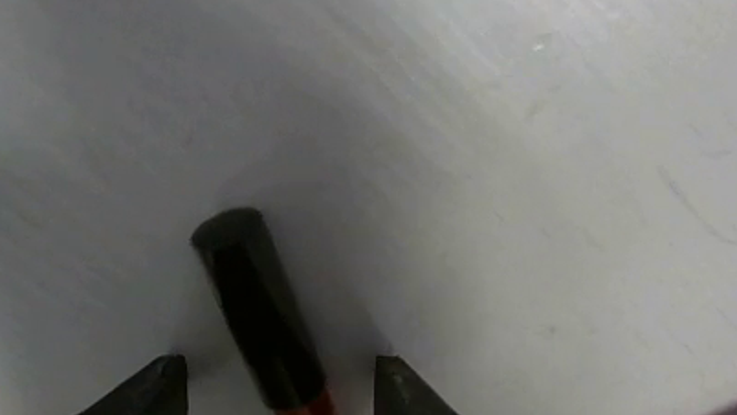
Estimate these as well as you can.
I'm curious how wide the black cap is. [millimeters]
approx. 13 mm
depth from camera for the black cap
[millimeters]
approx. 123 mm
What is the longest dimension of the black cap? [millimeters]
approx. 41 mm
